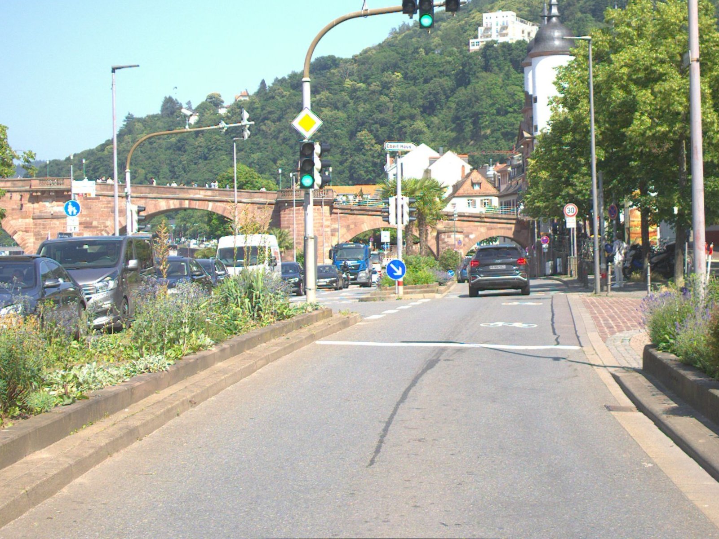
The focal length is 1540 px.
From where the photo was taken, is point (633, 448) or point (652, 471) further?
point (633, 448)

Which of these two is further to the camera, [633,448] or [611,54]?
[611,54]

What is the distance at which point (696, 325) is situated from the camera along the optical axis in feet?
49.1

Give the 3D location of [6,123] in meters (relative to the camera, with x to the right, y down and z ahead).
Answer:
(-9.07, -3.73, 39.57)

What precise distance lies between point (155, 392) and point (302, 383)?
3035mm

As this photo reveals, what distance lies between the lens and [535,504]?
8913mm

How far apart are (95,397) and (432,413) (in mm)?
3077

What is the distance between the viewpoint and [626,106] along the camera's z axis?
147 ft

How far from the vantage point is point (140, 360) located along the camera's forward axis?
53.2 ft

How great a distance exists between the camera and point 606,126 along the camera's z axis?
43.2 metres

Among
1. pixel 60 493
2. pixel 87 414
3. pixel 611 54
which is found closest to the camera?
pixel 60 493

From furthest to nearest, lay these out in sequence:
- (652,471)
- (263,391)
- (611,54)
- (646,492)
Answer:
1. (611,54)
2. (263,391)
3. (652,471)
4. (646,492)

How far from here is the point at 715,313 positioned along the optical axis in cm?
1421

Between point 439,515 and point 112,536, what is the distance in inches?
70.5

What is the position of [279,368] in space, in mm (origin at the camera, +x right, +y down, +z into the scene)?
(-914, 1129, 17598)

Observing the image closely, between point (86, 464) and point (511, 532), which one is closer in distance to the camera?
point (511, 532)

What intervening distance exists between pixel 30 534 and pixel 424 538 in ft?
6.62

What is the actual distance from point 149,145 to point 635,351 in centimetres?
3027

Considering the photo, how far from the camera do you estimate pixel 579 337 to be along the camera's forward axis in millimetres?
23209

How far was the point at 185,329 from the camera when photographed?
1676 cm

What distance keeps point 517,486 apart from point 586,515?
3.61 ft

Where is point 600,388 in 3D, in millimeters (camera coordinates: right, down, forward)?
(2472, 1209, 15777)

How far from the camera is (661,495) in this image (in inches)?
364
